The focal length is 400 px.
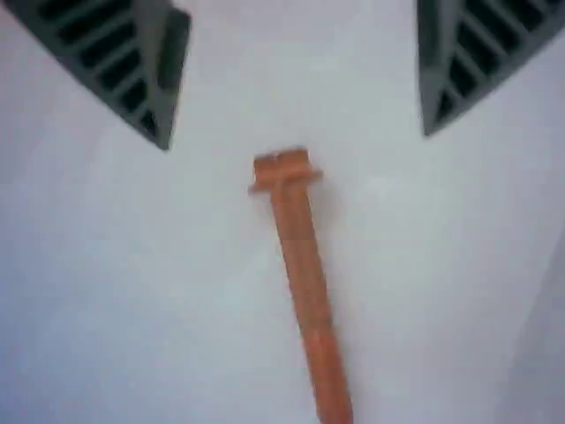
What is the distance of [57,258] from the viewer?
0.22m

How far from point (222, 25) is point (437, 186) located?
6.00 inches

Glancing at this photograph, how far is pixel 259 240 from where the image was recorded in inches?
9.01

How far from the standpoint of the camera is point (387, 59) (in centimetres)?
23.0

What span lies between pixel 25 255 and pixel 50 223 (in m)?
0.02

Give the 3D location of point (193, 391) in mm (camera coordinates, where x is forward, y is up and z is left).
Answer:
(230, -105, 45)

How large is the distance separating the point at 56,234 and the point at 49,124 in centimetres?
6.1

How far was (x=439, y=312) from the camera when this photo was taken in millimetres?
235

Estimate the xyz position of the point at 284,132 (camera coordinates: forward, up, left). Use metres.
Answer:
(0.228, 0.042, -0.007)

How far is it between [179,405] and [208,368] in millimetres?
26

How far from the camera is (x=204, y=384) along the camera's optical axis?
0.754 ft

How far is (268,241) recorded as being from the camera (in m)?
0.23

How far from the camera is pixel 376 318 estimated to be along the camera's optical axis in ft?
0.77

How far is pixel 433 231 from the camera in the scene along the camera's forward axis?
0.23 metres
